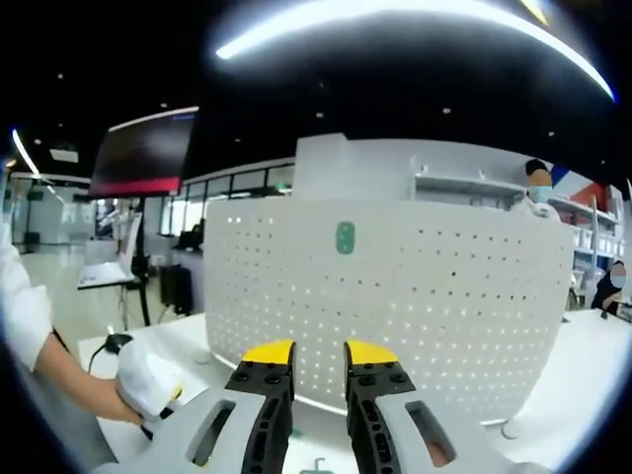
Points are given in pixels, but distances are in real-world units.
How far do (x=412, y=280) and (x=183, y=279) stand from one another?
2.71 metres

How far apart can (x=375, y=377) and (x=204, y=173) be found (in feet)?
19.46

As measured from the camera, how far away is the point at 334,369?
0.30 metres

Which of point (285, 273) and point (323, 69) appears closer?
point (285, 273)

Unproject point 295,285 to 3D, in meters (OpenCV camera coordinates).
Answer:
(-0.037, 0.065, 0.323)

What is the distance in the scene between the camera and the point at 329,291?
301 millimetres

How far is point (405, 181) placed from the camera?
256.8 centimetres

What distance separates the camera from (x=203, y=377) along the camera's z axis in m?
0.33

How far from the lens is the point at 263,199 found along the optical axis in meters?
0.35

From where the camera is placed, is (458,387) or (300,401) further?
(300,401)

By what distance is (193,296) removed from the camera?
7.392 ft

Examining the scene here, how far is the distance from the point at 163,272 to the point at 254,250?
103.74 inches

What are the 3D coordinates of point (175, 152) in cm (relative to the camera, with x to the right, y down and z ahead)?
(-50.4, -32.1, 55.3)

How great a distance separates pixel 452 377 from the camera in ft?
0.73

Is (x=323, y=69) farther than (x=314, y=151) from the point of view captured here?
No

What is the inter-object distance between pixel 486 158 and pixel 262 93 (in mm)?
3182

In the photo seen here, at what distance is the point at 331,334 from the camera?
30.0 centimetres
